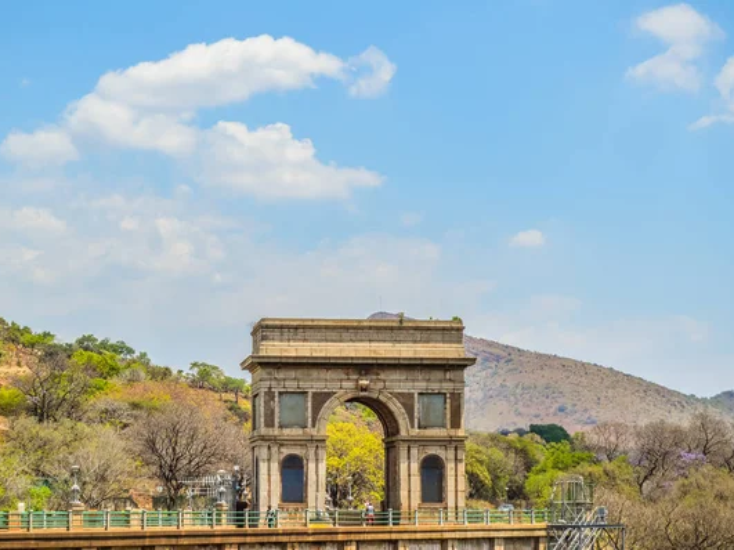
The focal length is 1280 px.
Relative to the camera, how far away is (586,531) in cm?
5527

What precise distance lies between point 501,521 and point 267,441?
35.9 feet

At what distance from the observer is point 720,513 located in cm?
7826

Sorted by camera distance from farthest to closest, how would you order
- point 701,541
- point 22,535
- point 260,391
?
point 701,541 → point 260,391 → point 22,535

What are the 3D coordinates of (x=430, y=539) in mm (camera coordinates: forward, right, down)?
(52887, 2632, 10965)

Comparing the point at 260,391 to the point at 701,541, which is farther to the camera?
the point at 701,541

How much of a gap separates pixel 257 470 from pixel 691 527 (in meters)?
32.6

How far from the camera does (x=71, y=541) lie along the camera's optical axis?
156 feet

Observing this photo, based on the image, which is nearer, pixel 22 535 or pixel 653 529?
pixel 22 535

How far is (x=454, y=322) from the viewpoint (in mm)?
57595

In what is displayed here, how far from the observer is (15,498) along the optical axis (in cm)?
7321

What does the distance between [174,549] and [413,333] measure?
1487 centimetres

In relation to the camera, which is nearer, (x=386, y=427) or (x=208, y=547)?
(x=208, y=547)

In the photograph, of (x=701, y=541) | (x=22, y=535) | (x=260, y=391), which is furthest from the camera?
(x=701, y=541)

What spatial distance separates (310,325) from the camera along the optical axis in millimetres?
56313

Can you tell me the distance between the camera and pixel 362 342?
56691 millimetres

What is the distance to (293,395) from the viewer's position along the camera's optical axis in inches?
2192

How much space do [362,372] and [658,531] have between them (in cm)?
2778

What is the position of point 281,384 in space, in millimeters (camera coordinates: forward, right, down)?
(55576, -3736, 4793)

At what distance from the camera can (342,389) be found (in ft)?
184

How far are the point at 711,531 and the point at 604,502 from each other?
680cm

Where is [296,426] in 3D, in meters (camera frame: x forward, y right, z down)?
(55.46, -3.07, 6.59)

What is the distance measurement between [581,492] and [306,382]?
13.3 meters
